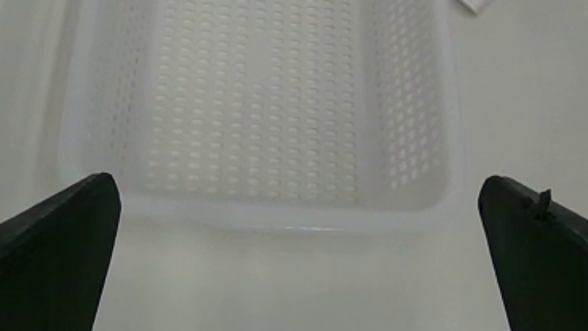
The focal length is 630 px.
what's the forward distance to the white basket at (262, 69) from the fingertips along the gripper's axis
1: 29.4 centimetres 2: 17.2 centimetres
1: 29.4 centimetres
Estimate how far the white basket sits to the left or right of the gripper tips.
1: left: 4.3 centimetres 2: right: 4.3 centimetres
1: left: 4.3 centimetres
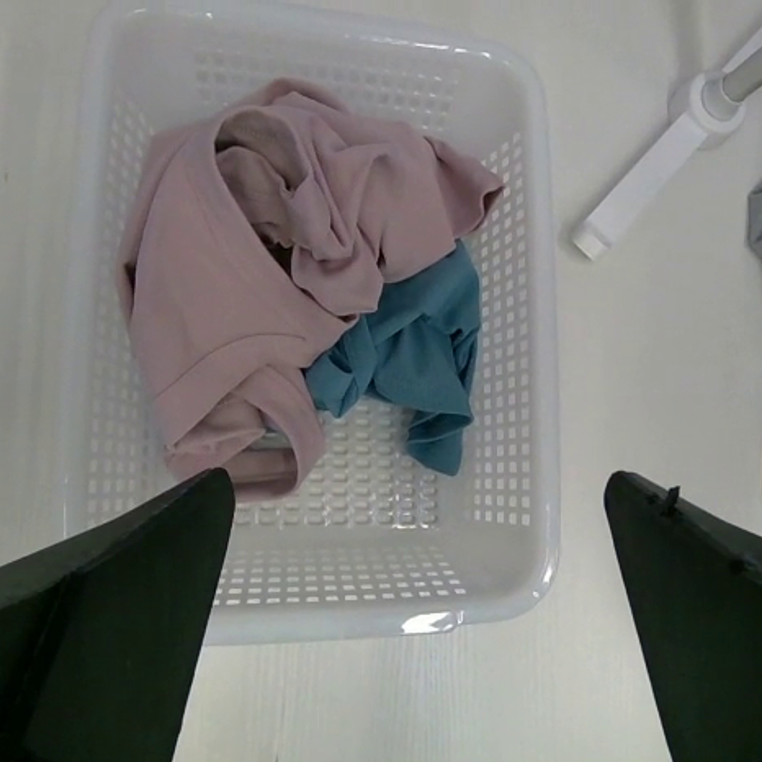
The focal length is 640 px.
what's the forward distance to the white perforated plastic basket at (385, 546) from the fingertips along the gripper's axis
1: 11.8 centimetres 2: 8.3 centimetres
1: 11.8 centimetres
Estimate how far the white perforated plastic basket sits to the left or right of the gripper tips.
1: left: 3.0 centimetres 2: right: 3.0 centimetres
1: left: 3.0 centimetres
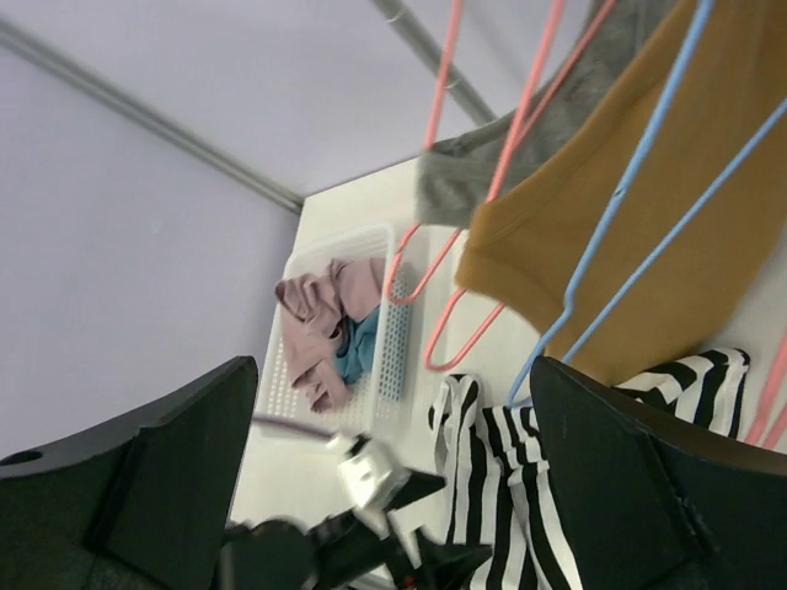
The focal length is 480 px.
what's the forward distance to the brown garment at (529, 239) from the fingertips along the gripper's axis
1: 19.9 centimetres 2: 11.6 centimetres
2: 11.6 centimetres
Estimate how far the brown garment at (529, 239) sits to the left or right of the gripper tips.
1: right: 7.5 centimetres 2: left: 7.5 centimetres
1: right: 7.5 centimetres
